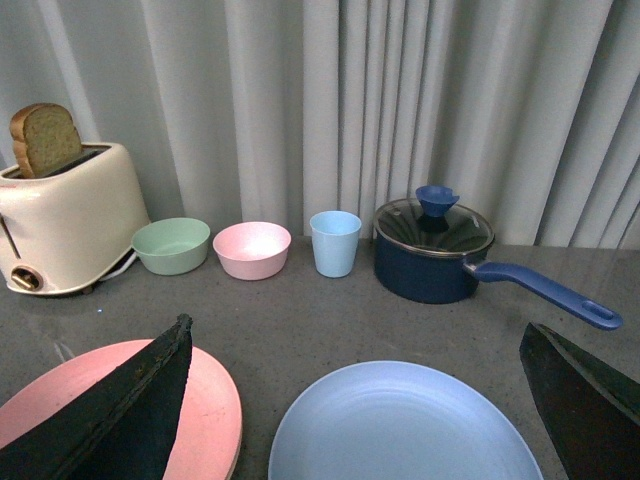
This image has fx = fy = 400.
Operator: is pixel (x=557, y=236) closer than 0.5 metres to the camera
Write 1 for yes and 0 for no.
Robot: 0
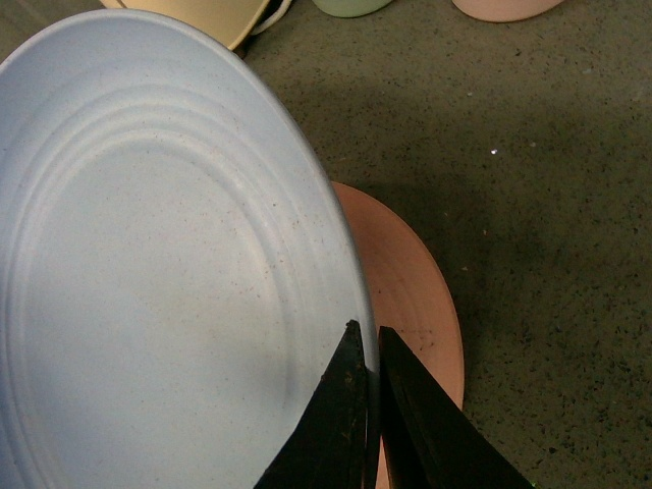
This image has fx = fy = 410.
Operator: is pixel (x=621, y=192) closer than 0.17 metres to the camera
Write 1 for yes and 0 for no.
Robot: 0
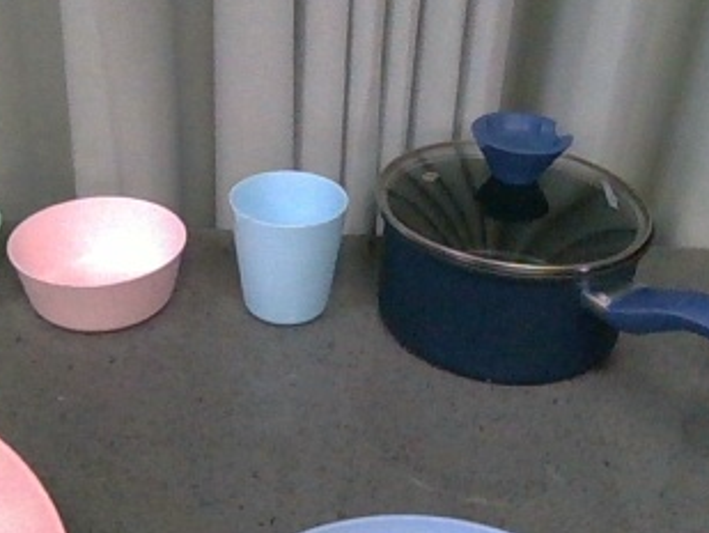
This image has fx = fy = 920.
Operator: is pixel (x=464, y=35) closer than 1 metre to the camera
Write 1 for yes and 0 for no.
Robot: 1
